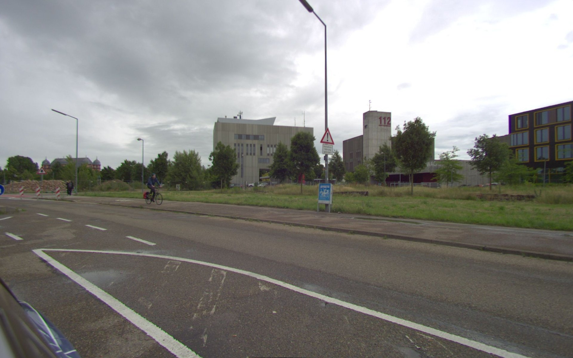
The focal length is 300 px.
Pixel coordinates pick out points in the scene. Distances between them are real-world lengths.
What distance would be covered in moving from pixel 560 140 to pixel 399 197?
173ft

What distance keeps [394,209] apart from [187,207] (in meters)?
11.3

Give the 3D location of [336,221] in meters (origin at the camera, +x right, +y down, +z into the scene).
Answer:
(1.86, 1.43, 10.09)

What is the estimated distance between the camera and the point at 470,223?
922cm

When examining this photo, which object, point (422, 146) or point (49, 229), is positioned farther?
point (422, 146)

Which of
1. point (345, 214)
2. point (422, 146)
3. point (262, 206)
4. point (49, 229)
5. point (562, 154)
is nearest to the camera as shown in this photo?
point (49, 229)

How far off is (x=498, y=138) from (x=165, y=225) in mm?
36457

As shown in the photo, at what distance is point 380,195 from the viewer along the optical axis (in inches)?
1050

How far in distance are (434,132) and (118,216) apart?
79.9 feet

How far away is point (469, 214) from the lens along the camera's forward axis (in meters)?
11.4

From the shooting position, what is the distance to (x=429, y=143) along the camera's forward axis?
2494cm

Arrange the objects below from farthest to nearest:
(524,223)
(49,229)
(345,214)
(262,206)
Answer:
(262,206), (345,214), (49,229), (524,223)

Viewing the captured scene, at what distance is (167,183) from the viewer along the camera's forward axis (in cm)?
6398

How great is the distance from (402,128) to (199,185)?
4866 cm

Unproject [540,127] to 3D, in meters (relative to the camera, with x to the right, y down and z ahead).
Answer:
(50.76, -9.56, 58.53)

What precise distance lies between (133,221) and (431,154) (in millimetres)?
22835

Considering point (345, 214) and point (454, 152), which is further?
point (454, 152)

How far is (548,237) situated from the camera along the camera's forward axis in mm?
6565

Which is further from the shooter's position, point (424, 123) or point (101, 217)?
point (424, 123)

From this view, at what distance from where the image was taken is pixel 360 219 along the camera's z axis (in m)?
10.5

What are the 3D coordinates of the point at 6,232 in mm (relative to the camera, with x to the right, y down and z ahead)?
(-8402, 1619, 9072)

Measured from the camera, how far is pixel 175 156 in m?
64.5

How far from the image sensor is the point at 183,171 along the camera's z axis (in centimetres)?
6273
